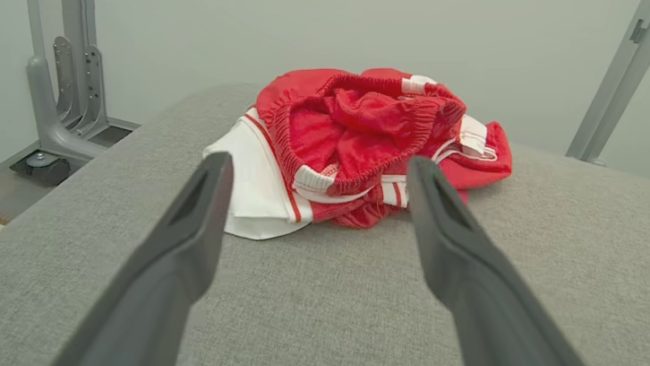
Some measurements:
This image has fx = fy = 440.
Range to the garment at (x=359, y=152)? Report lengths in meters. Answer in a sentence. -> The range from the camera to the garment at (x=359, y=152) is 0.295 m.
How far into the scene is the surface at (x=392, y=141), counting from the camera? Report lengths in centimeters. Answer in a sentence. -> Looking through the camera, the surface at (x=392, y=141) is about 29.5 cm away.
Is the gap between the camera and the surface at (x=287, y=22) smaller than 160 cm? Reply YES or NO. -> YES.
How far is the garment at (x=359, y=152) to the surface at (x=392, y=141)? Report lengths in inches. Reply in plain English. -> Straight-line distance, the garment at (x=359, y=152) to the surface at (x=392, y=141): 0.9 in.
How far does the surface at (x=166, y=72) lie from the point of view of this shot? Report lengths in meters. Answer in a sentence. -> The z-distance from the camera to the surface at (x=166, y=72) is 0.819 m.
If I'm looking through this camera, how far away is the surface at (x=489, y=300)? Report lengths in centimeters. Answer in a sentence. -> Looking through the camera, the surface at (x=489, y=300) is about 7.1 cm away.
